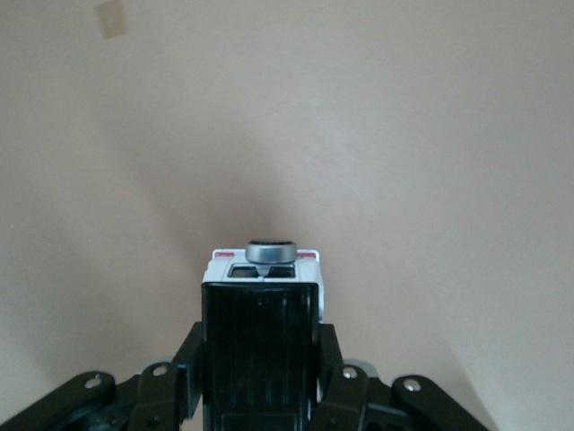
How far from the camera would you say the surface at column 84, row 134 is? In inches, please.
12.4in.
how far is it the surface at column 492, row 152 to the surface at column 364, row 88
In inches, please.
5.2in.
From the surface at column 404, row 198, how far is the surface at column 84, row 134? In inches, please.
11.8in.
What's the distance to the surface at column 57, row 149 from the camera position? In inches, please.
12.4in.
